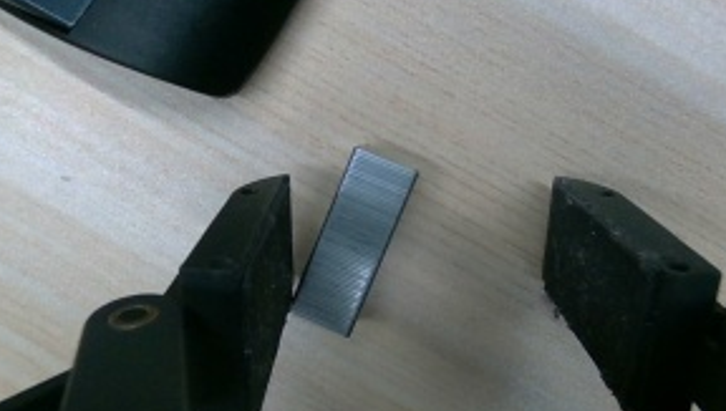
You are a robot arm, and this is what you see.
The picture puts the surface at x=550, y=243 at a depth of 9.8 centimetres.
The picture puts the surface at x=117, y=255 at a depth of 11.5 centimetres.
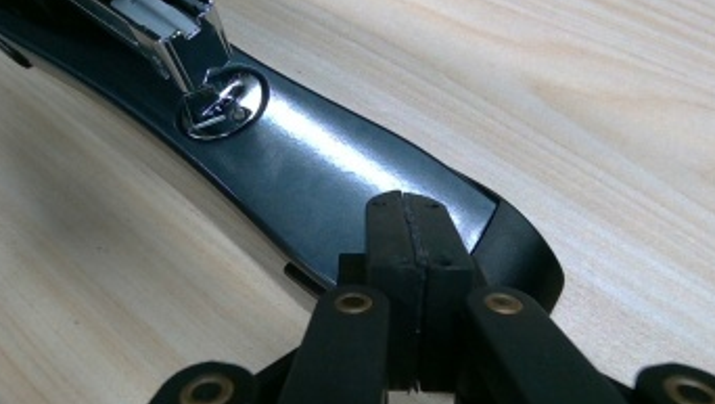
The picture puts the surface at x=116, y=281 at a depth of 13.0 centimetres.
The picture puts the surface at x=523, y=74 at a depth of 15.7 centimetres.
